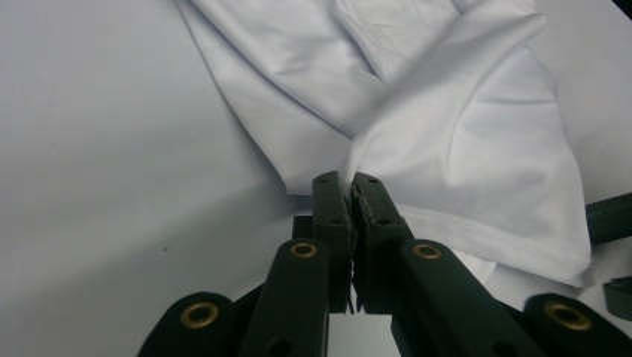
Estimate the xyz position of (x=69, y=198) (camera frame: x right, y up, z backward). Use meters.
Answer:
(-0.083, -0.007, -0.108)

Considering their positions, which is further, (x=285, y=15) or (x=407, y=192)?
(x=285, y=15)

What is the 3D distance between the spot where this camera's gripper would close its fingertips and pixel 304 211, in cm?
1.9

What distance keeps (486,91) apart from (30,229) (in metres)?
0.229

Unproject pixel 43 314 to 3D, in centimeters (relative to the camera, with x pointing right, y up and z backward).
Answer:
(-8.0, -4.0, -9.4)

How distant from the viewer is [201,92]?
143 millimetres

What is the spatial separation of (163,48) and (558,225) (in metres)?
0.212

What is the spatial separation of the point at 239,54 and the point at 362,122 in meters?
0.070

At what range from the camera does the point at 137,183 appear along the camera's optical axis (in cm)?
11.8

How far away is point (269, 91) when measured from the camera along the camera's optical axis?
153mm

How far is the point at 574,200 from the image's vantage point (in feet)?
0.564

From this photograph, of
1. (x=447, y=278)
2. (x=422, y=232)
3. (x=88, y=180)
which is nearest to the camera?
(x=447, y=278)

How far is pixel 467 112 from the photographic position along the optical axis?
0.609 ft

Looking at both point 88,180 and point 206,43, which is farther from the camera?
point 206,43

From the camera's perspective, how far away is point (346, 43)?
0.185 meters

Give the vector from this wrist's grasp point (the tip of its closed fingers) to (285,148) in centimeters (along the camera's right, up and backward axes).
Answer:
(-2.2, 2.0, -2.0)

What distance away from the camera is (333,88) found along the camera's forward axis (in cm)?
16.5

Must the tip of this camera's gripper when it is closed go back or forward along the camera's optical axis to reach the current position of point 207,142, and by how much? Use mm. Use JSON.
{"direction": "forward", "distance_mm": 21}

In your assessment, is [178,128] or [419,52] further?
[419,52]

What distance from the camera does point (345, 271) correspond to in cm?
7.8

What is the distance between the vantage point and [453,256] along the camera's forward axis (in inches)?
2.67

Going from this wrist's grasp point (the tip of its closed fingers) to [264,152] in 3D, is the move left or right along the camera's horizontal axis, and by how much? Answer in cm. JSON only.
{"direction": "left", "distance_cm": 3.1}

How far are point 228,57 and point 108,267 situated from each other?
10.5cm

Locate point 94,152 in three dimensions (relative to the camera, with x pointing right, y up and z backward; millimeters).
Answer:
(-81, 10, -117)

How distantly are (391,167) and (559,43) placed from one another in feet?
0.946

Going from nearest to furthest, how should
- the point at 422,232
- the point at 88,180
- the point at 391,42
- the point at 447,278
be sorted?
1. the point at 447,278
2. the point at 88,180
3. the point at 422,232
4. the point at 391,42
